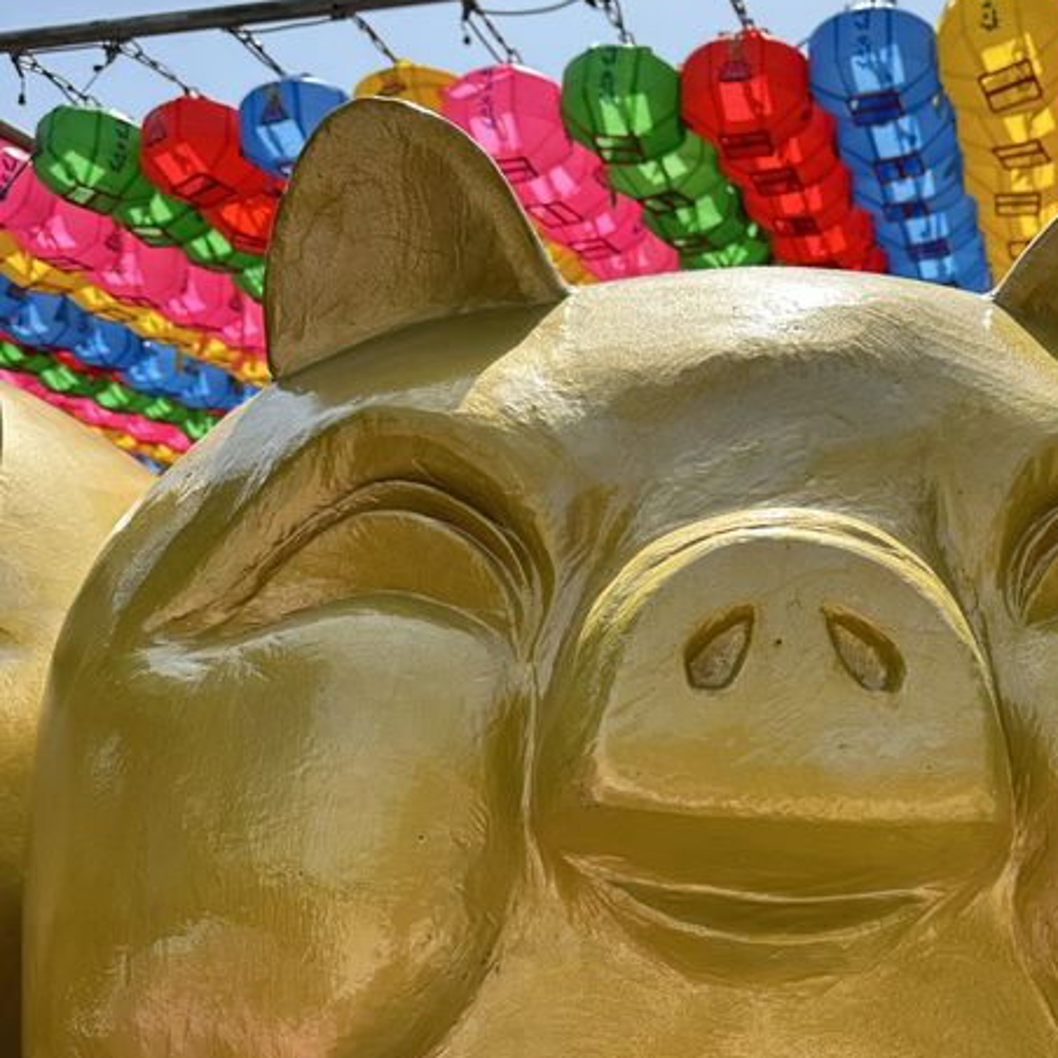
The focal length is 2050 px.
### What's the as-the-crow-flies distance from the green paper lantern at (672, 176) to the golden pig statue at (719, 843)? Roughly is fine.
2.8 meters

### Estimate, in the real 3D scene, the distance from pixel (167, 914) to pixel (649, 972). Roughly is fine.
0.5 meters

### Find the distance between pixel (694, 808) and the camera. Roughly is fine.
2.0 meters

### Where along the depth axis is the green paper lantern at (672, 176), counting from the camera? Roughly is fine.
4.5 meters

